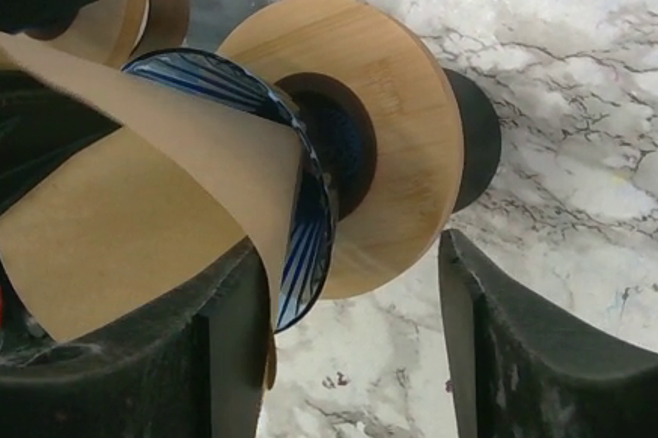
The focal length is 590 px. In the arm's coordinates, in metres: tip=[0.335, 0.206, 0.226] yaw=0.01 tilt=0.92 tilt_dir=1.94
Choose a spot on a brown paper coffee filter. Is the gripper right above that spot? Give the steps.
Brown paper coffee filter: pixel (166, 203)
Spot straight below the gripper: (447, 211)
Offset right in the picture ≈ -0.067 m
Offset up in the picture ≈ 0.008 m
Picture right, in the arm's axes = (cos(yaw), sin(yaw)) = (cos(0.01), sin(0.01)) = (1.000, 0.010)
Picture up, in the arm's axes = (-sin(yaw), cos(yaw)) = (-0.010, 1.000)
Move = offset right × picture right + offset up × picture up = -0.067 × (1.000, 0.010) + 0.008 × (-0.010, 1.000) = (-0.067, 0.007) m
New position = tip + move = (0.335, 0.206) + (-0.067, 0.007) = (0.268, 0.213) m
Distance to move = √((-0.067)² + 0.007²) = 0.067 m
Lined up (within 0.02 m)? 0.067 ≥ 0.02, so no
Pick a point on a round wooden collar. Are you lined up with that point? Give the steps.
Round wooden collar: pixel (336, 38)
Spot straight below the gripper: (447, 211)
Offset right in the picture ≈ -0.041 m
Offset up in the picture ≈ 0.065 m
Picture right, in the arm's axes = (cos(yaw), sin(yaw)) = (cos(0.01), sin(0.01)) = (1.000, 0.010)
Picture up, in the arm's axes = (-sin(yaw), cos(yaw)) = (-0.010, 1.000)
Move = offset right × picture right + offset up × picture up = -0.041 × (1.000, 0.010) + 0.065 × (-0.010, 1.000) = (-0.042, 0.065) m
New position = tip + move = (0.335, 0.206) + (-0.042, 0.065) = (0.293, 0.271) m
Distance to move = √((-0.042)² + 0.065²) = 0.077 m
Lined up (within 0.02 m)? 0.077 ≥ 0.02, so no
